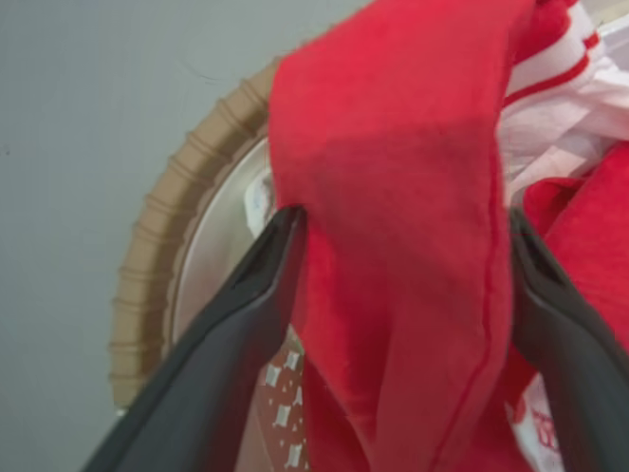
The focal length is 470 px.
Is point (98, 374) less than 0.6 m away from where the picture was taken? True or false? True
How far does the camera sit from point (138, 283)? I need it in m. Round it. 0.10 m
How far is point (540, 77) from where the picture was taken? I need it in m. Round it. 0.10 m
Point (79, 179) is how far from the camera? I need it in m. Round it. 0.29 m
